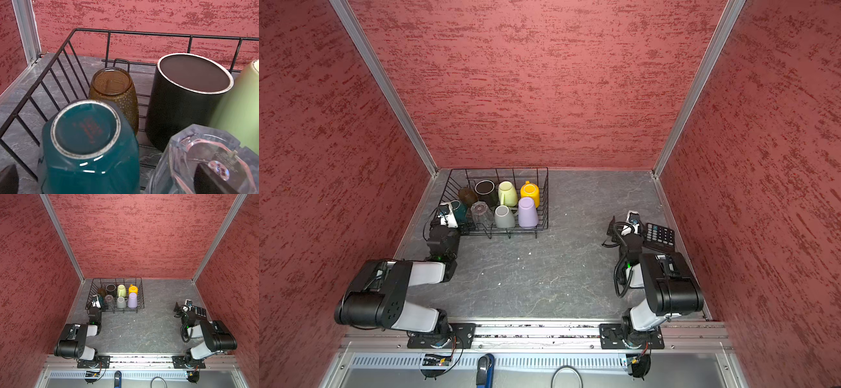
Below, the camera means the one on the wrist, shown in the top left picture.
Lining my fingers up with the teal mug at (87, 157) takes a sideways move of 1.1 cm left.
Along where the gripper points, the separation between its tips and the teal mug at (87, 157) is 0.8 cm.
